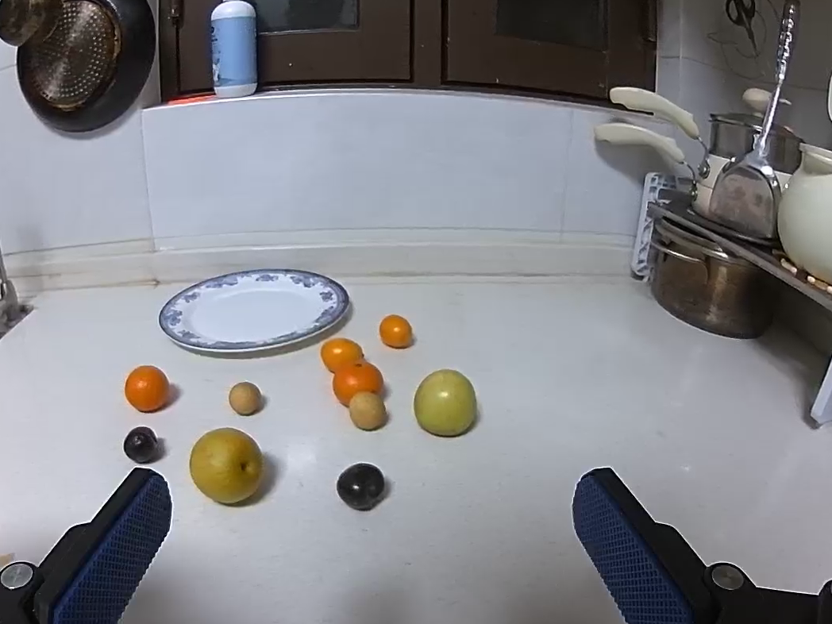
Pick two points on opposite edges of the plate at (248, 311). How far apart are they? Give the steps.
Real size ≈ 21.9 cm
Opposite edges: (159, 321), (349, 301)
Size in the image = √((349 − 159)² + (321 − 301)²) = 191 px
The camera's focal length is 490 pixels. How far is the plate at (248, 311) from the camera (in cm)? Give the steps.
Depth = focal length × real size ÷ size in the image = 490 × 21.9 ÷ 191 = 56.2 cm
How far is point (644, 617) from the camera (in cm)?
6.8
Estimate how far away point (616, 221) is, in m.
0.661
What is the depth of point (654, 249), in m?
0.628
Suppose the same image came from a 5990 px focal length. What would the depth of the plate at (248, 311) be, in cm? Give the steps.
Depth = focal length × real size ÷ size in the image = 5990 × 21.9 ÷ 191 = 686.8 cm
